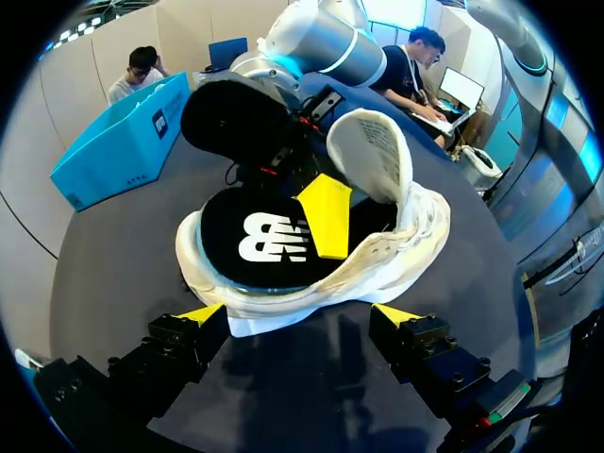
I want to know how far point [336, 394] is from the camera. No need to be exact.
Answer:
I'd say 14 cm.
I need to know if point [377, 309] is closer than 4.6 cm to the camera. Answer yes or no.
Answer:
No.
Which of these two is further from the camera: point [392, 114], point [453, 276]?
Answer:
My answer is point [392, 114].
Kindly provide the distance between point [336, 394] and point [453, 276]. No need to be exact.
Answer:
Estimated: 21 cm.
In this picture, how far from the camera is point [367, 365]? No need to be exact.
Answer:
That's 16 cm.
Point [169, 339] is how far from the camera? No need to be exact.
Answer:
6 cm from the camera.
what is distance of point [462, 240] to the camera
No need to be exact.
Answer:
Point [462, 240] sits about 24 cm away.
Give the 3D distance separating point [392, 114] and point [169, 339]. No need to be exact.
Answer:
About 64 cm.
